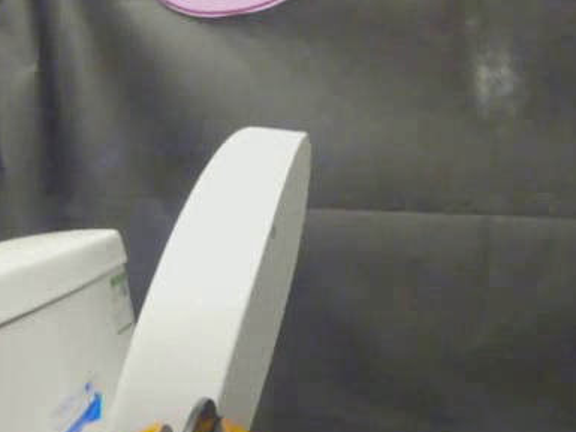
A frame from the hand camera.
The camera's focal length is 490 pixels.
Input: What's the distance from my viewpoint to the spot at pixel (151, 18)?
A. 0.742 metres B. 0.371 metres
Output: A. 0.742 metres
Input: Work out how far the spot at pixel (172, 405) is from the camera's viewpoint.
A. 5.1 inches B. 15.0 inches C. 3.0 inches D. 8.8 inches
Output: A. 5.1 inches
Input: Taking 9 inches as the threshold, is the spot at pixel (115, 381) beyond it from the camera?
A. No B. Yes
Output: B. Yes
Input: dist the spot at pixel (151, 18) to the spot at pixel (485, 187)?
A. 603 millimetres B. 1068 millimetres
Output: A. 603 millimetres
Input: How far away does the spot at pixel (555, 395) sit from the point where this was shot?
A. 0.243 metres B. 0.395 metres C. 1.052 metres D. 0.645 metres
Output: D. 0.645 metres
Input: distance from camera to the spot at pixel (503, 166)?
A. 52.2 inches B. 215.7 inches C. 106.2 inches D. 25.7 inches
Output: D. 25.7 inches
